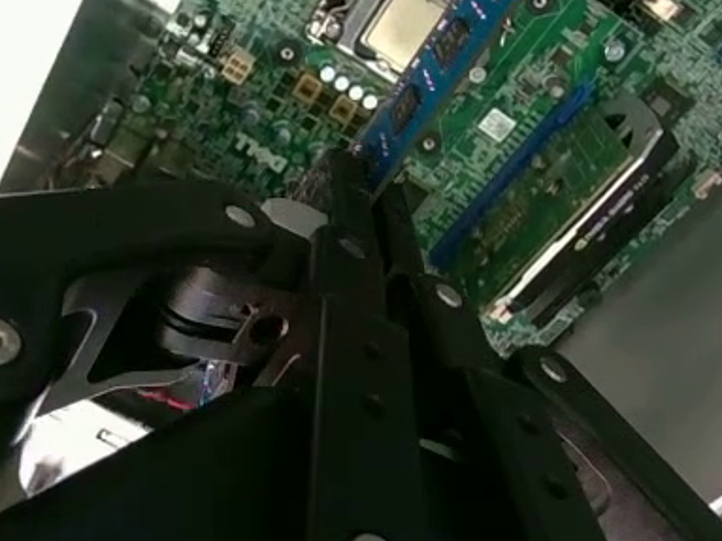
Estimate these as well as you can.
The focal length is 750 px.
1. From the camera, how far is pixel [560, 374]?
12.6 centimeters
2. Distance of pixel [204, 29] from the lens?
31.1 centimeters
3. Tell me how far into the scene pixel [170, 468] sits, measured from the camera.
7.3 centimeters
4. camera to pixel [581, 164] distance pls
29.1 centimeters
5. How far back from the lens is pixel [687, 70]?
32.2 centimeters
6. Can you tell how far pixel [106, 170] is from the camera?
31.2 centimeters
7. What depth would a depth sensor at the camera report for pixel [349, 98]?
32.2 centimeters
